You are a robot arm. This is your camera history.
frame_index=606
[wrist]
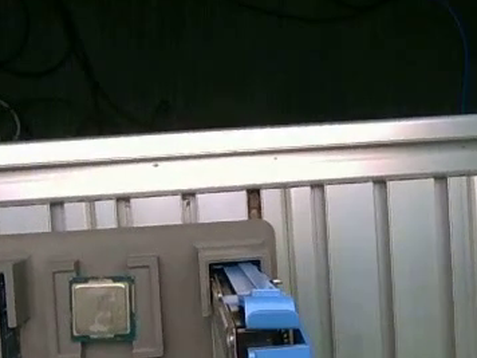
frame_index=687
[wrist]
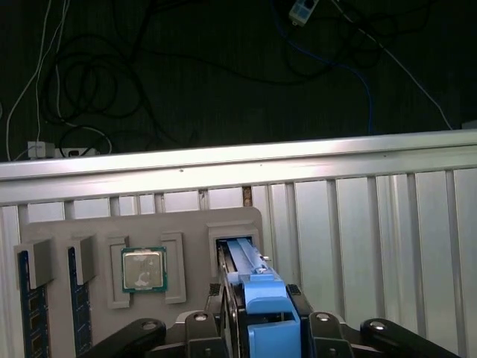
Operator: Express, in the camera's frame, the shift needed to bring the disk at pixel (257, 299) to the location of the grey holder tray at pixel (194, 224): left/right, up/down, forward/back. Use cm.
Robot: left by 4.5 cm, then up by 0.9 cm, then forward by 14.1 cm
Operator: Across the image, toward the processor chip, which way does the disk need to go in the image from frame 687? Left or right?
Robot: left
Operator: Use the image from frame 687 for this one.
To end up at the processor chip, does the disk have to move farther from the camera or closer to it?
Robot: farther
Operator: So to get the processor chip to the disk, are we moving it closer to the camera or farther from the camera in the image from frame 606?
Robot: closer
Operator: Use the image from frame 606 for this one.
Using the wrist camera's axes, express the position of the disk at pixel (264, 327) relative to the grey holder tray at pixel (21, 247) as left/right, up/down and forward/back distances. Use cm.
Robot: right by 13.4 cm, then down by 1.6 cm, then back by 13.7 cm
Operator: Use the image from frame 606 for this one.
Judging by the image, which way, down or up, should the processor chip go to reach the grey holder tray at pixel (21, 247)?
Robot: up
